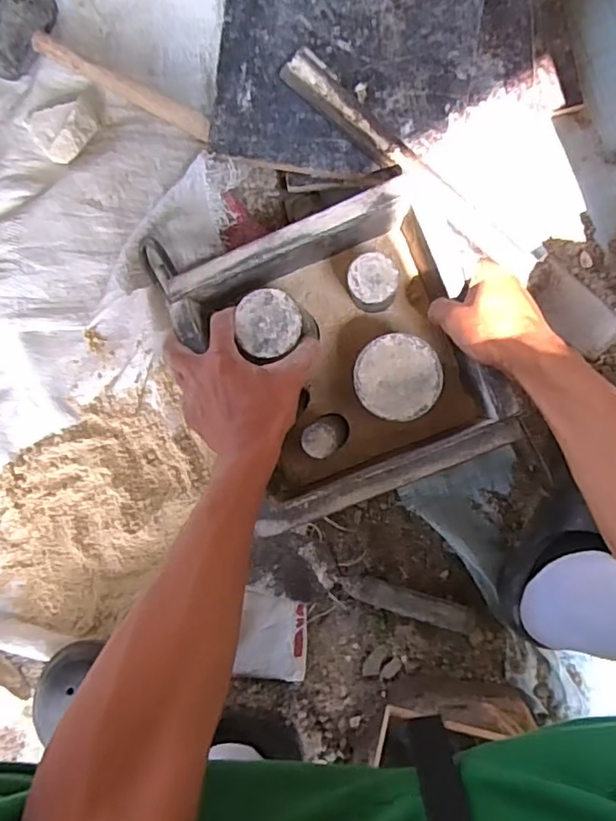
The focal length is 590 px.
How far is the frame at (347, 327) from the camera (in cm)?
53.0
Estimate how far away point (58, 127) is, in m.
0.606
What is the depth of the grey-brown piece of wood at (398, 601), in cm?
60.4
